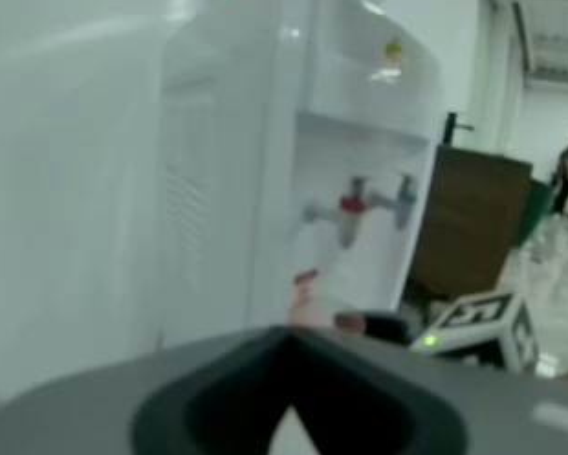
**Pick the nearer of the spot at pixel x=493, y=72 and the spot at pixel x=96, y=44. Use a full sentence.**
In this photo, of the spot at pixel x=493, y=72 and the spot at pixel x=96, y=44, the one closer to the camera is the spot at pixel x=96, y=44.

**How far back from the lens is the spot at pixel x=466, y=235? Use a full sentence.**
The estimated depth of the spot at pixel x=466, y=235 from the camera is 91.8 cm.

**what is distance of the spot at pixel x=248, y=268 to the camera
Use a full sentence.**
The depth of the spot at pixel x=248, y=268 is 21.1 cm.

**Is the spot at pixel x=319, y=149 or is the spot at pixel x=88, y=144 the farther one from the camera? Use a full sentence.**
Of the spot at pixel x=319, y=149 and the spot at pixel x=88, y=144, the one with the larger depth is the spot at pixel x=88, y=144.

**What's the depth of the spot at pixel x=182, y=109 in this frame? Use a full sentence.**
The estimated depth of the spot at pixel x=182, y=109 from the camera is 28.1 cm.

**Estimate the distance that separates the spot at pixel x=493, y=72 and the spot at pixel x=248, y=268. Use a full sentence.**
Going straight from the spot at pixel x=493, y=72 to the spot at pixel x=248, y=268 covers 465.3 cm.

